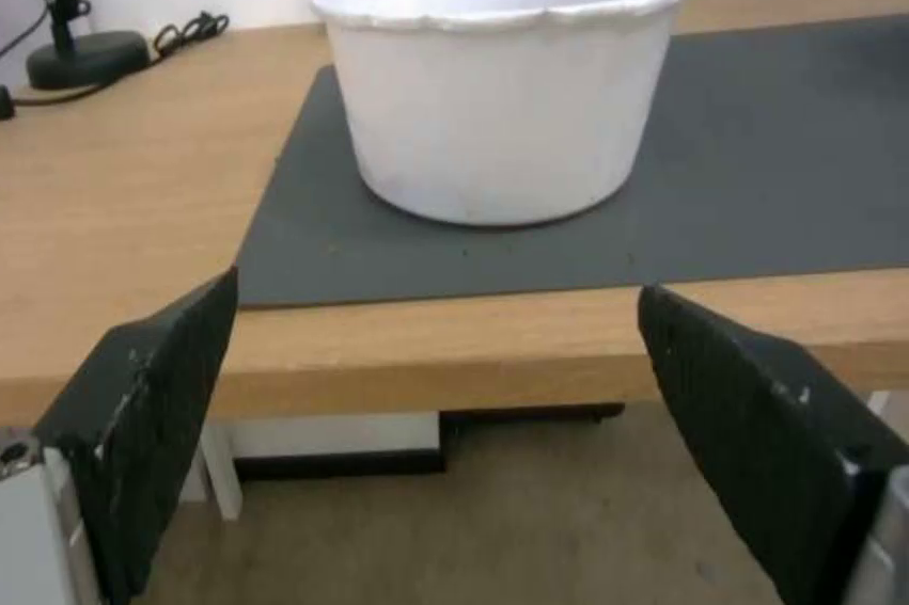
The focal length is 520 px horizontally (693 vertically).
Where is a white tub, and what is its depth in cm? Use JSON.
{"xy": [498, 68], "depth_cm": 25.2}
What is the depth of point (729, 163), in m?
0.34
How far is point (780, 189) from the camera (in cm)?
31.5
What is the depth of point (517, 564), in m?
1.02
